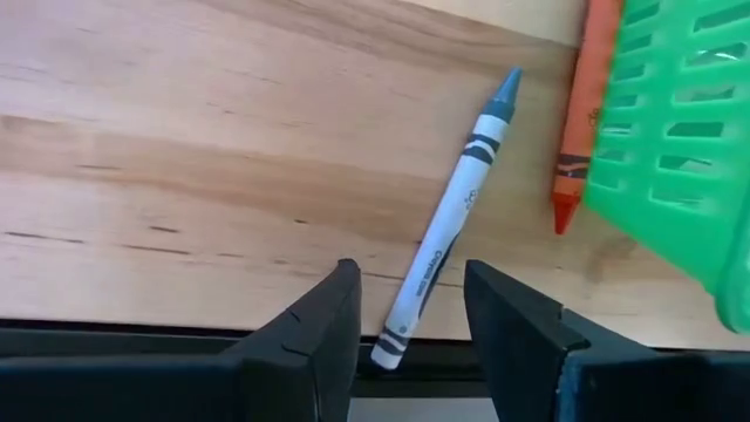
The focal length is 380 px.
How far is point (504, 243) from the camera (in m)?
0.119
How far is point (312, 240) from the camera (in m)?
0.105
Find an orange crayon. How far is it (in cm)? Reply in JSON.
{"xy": [583, 107], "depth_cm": 10.6}
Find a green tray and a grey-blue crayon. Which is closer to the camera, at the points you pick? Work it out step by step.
Green tray: at (686, 151), depth ~ 7.9 cm
Grey-blue crayon: at (451, 229), depth ~ 10.9 cm
Depths: 7.9 < 10.9
Closer to the camera: green tray
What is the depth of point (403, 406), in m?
0.123
